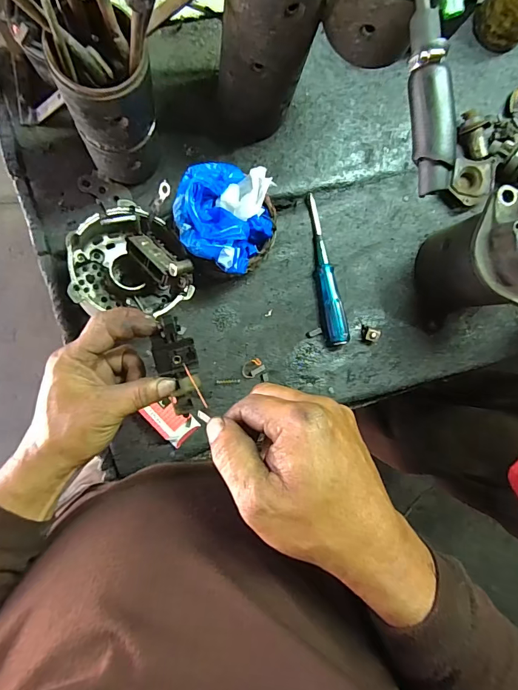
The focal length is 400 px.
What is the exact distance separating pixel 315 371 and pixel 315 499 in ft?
1.07

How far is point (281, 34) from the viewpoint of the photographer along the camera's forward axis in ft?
1.14

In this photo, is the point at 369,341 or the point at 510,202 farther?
the point at 369,341

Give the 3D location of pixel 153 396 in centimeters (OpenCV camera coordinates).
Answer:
(-8.6, 4.2, 32.7)

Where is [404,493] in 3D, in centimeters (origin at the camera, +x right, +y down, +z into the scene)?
(52.6, 53.7, 144.2)

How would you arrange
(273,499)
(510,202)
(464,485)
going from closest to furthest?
(273,499), (510,202), (464,485)

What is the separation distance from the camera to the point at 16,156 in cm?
46.7

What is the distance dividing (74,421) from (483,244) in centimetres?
43.3

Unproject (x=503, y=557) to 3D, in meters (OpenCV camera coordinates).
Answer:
(0.903, 0.784, 1.470)

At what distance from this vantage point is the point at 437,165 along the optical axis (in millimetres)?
296

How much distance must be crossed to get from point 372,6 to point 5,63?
0.42 m

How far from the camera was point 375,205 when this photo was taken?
0.54 m

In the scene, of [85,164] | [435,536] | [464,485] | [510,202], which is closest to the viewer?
[510,202]

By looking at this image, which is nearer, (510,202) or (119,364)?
(119,364)

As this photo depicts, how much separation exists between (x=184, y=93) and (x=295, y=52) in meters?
0.18

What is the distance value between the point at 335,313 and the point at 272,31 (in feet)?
0.97

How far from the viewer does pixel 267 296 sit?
1.721 ft

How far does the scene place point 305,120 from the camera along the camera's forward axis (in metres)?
0.52

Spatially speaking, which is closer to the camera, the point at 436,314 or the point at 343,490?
the point at 343,490

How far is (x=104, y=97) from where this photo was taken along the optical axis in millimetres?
323

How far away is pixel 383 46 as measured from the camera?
346 mm

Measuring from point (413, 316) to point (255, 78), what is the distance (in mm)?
351

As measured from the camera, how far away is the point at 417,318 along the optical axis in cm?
55.4
